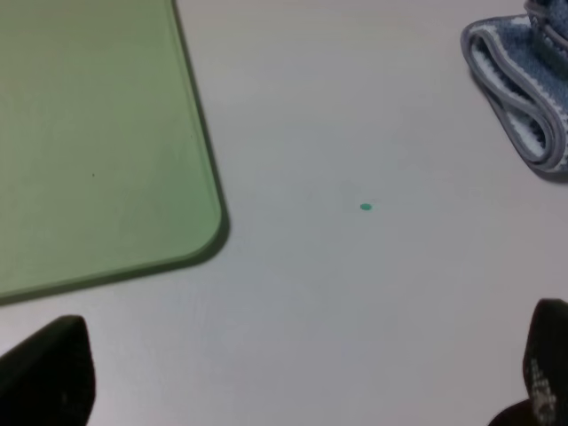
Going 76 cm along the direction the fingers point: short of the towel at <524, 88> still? No.
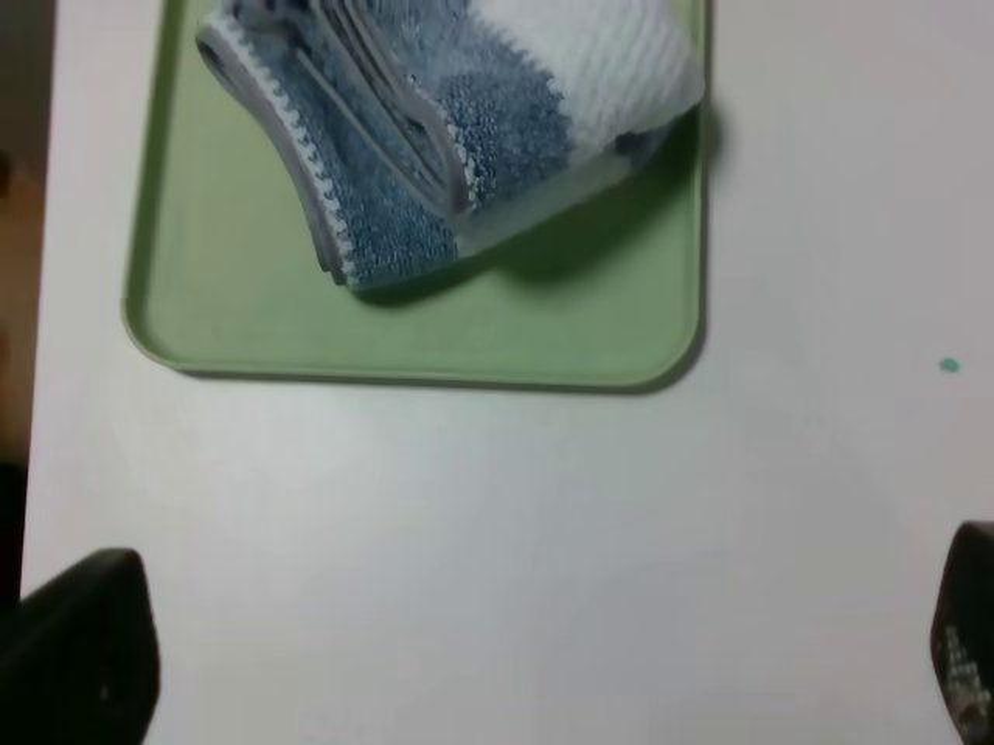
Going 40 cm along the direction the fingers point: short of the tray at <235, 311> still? No.
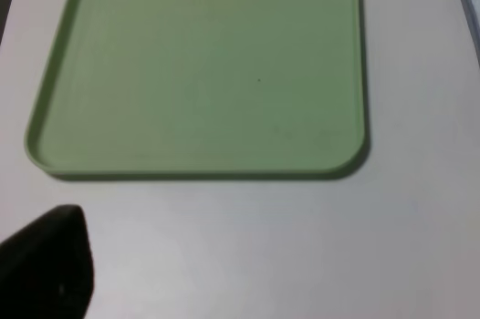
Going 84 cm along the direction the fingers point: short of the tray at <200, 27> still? No.
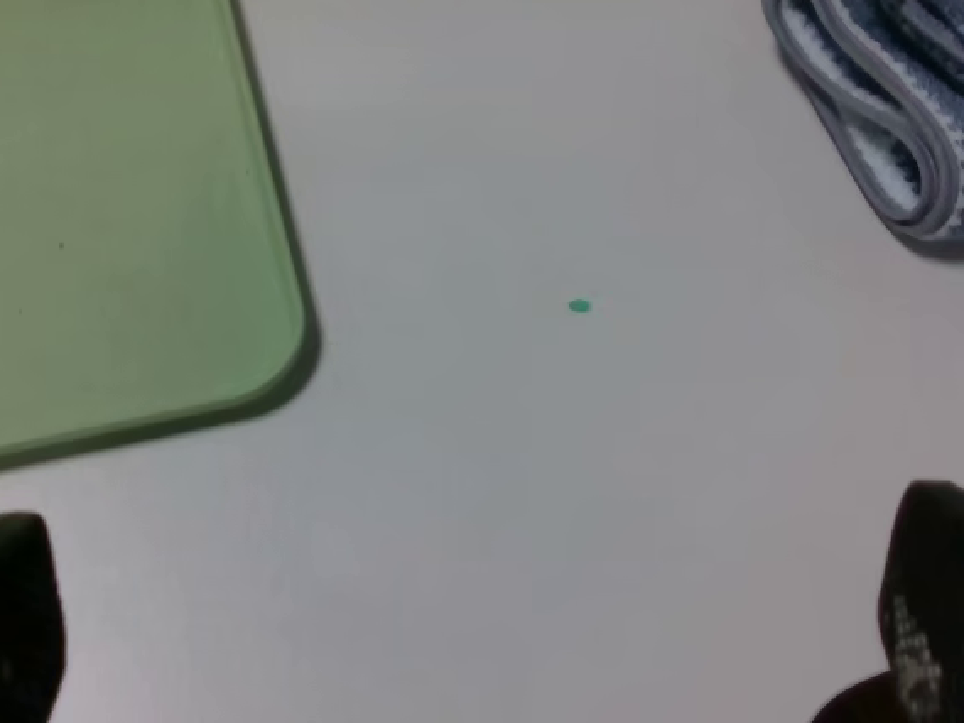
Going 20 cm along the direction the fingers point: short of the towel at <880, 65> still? Yes.
